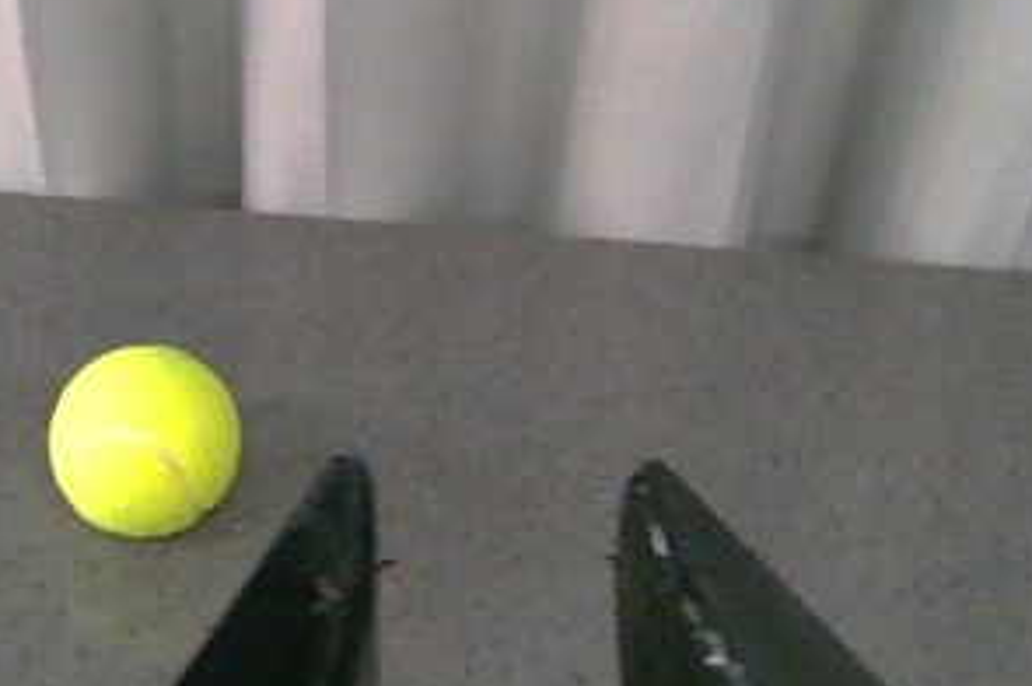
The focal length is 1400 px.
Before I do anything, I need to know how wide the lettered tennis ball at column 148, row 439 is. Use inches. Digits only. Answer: 2.6
